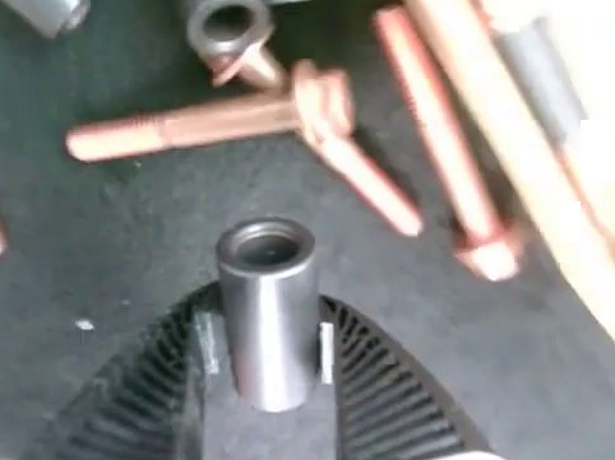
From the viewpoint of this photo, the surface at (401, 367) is 4 inches away.
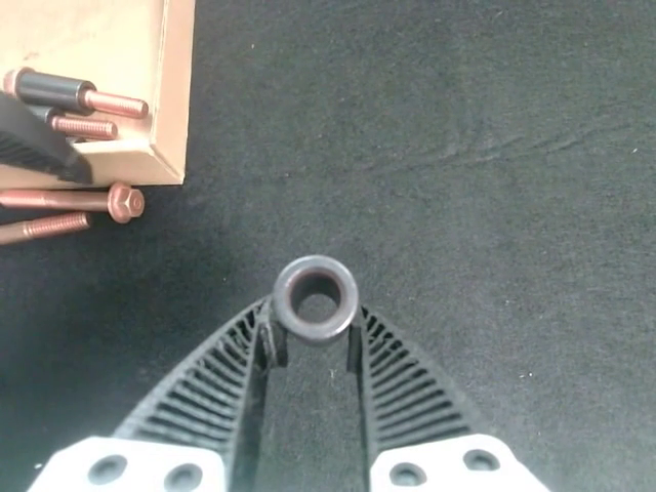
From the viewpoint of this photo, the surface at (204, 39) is 11 inches away.
